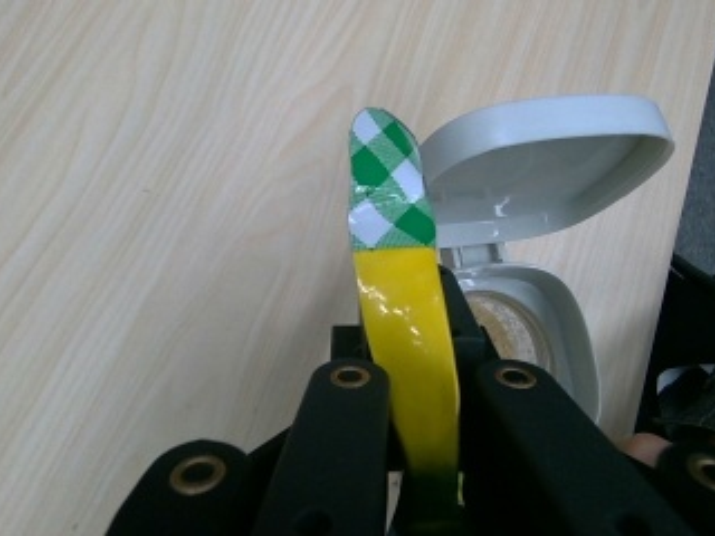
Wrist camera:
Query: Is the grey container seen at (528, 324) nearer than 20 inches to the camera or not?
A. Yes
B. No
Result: A
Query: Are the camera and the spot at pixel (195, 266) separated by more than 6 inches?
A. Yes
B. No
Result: A
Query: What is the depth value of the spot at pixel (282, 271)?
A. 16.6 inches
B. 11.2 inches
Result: B
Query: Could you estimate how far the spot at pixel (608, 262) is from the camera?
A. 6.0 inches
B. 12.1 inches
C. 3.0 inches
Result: B
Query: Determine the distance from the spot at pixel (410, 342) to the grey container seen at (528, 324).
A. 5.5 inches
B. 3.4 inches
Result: A
